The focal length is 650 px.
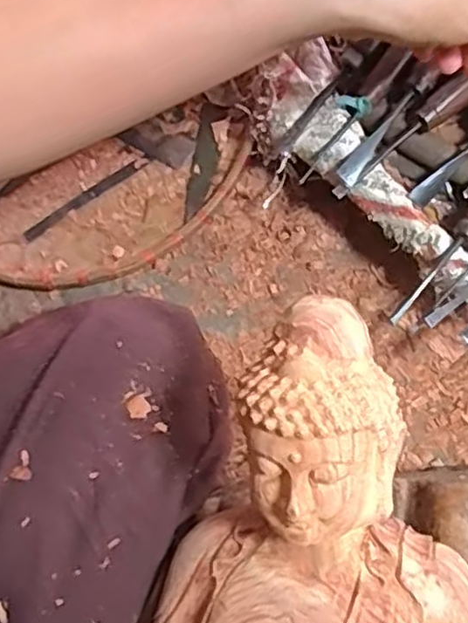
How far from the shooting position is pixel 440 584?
0.854 feet

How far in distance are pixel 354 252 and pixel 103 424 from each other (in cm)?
21.8

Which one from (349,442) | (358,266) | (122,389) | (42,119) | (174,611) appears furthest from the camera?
(358,266)

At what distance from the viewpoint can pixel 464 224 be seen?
37.4 cm

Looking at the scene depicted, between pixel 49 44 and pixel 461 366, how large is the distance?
32.0cm

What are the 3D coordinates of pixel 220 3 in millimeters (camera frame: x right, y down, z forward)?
(-5, -122, 255)

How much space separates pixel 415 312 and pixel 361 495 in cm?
22.4

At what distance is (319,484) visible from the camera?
0.240 metres

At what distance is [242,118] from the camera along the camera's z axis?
0.473m

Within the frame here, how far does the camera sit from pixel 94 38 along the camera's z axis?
0.254 meters

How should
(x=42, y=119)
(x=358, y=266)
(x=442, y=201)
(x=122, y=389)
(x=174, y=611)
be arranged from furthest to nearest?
(x=358, y=266) → (x=442, y=201) → (x=122, y=389) → (x=174, y=611) → (x=42, y=119)

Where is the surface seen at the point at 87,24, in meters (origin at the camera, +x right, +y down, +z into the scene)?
(-0.055, -0.111, 0.253)

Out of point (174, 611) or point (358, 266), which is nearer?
point (174, 611)

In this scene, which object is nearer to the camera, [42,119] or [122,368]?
[42,119]

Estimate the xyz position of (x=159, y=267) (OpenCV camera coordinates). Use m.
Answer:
(-0.051, -0.032, 0.466)

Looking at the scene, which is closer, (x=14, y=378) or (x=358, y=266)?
(x=14, y=378)

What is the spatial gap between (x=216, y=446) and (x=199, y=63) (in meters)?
0.197

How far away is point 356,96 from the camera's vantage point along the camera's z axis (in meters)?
0.391

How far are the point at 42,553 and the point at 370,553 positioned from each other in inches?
5.88

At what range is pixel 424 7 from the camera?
10.71 inches

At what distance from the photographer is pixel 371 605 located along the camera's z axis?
255mm

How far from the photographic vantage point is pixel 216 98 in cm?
47.6

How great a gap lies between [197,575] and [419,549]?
3.78 inches
